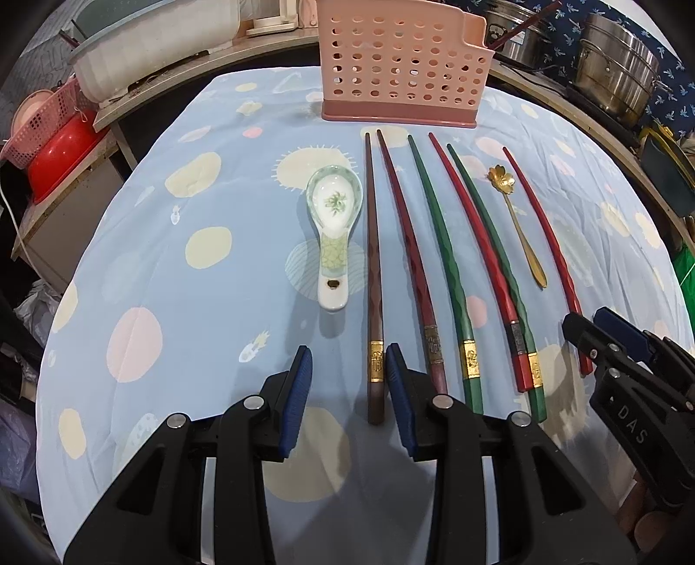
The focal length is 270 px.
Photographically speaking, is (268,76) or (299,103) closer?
(299,103)

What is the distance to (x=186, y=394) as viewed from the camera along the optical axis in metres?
0.109

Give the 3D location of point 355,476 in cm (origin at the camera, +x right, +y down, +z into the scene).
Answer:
(0.3, 8.4, 9.4)

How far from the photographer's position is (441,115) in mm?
244

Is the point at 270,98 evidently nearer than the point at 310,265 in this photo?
No

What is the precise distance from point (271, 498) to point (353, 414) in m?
0.057

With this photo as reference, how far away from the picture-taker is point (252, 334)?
0.425 ft

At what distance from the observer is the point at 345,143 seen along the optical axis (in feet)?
0.722

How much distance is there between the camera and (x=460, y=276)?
0.488 feet

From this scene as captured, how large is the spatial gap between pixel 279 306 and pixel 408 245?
0.083 m

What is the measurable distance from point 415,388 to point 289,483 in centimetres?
7.1

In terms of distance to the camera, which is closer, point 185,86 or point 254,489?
point 254,489

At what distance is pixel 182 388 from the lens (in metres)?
0.110

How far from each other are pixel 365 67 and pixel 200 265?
0.765ft

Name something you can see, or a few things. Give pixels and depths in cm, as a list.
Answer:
- brown chopstick (373, 278): 14.8 cm
- dark red chopstick (413, 260): 15.2 cm
- desk (208, 304): 13.7 cm
- ceramic spoon (332, 229): 15.6 cm
- gold flower spoon (517, 217): 17.7 cm
- pink perforated holder (399, 64): 19.4 cm

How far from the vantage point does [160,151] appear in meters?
0.222

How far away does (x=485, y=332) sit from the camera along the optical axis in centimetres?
13.1

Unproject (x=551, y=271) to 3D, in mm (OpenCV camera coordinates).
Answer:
(147, -8, 151)
